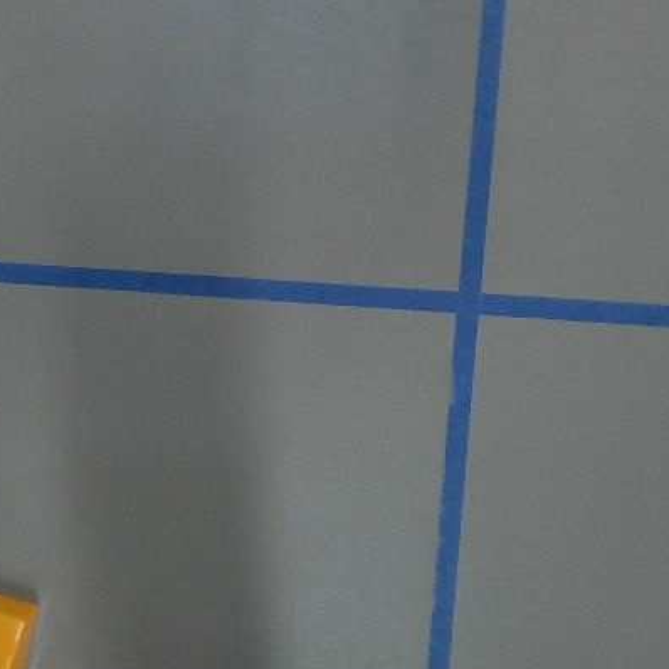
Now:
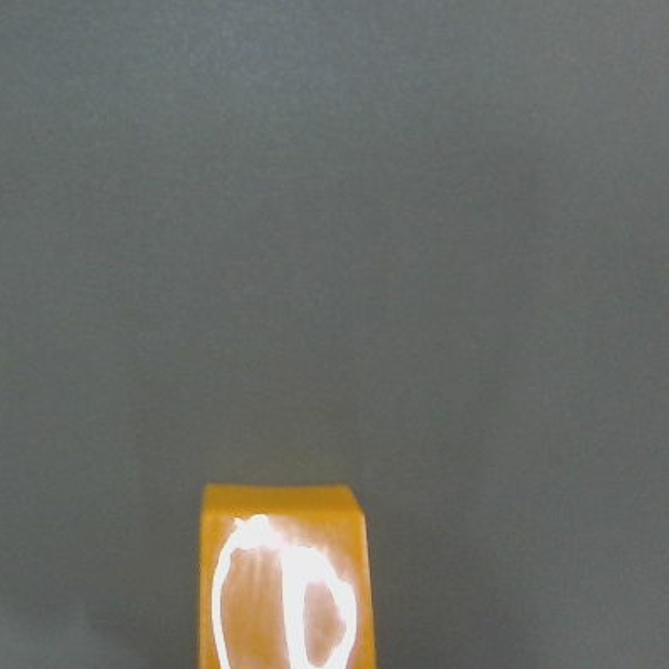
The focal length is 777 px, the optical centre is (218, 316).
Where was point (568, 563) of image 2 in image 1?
[118, 644]
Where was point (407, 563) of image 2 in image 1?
[49, 634]
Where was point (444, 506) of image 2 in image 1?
[67, 612]
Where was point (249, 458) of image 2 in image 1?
out of view
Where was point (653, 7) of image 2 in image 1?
[170, 409]
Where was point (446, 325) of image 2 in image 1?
[73, 533]
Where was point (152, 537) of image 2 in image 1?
out of view
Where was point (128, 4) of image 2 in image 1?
out of view
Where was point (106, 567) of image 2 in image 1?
out of view
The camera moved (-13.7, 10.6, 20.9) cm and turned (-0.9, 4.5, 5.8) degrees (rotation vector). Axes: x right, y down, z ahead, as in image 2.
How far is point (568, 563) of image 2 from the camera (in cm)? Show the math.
In image 1: (118, 644)
Lens distortion: small
With the camera's turn undone = (118, 644) rotated by (0.9, -4.5, -5.8) degrees = (90, 645)
Parallax in x = 90 - 568 = -478 px
Pixels from centre = 90 - 218 = -128 px
Depth = (focal length * move right - pixels from centre * move ahead) / parallax = (777 * (-13.7) - (-128) * 20.9) / (-478) = (-10644.9 - (-2675.2)) / (-478) = -7969.7 / (-478) = 16.7 cm
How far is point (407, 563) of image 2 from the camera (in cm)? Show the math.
In image 1: (49, 634)
Lens distortion: small
With the camera's turn undone = (49, 634) rotated by (0.9, -4.5, -5.8) degrees = (18, 644)
Parallax in x = 18 - 407 = -389 px
Pixels from centre = 18 - 218 = -200 px
Depth = (focal length * move right - pixels from centre * move ahead) / parallax = (777 * (-13.7) - (-200) * 20.9) / (-389) = (-10644.9 - (-4180)) / (-389) = -6464.9 / (-389) = 16.6 cm
